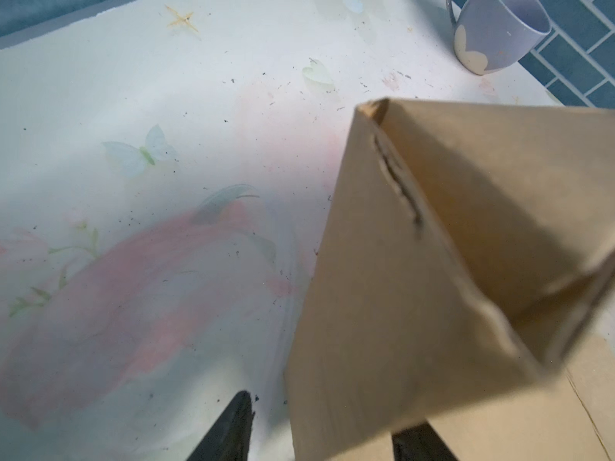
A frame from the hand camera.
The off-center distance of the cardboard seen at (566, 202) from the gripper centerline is 4.5 centimetres right.
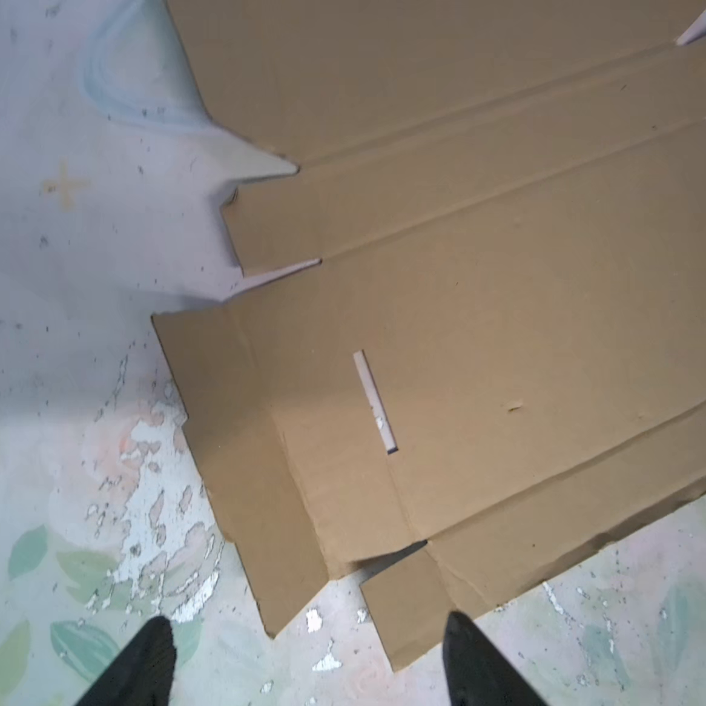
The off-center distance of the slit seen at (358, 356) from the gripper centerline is 3.4 centimetres right.
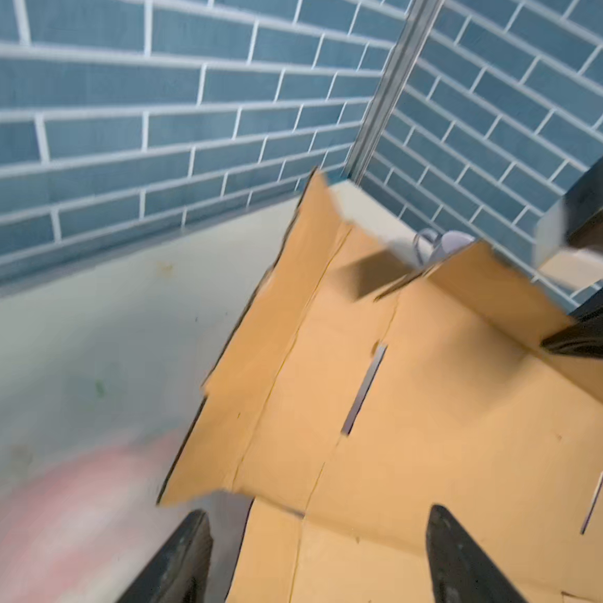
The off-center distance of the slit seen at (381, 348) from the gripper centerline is 4.6 centimetres right.
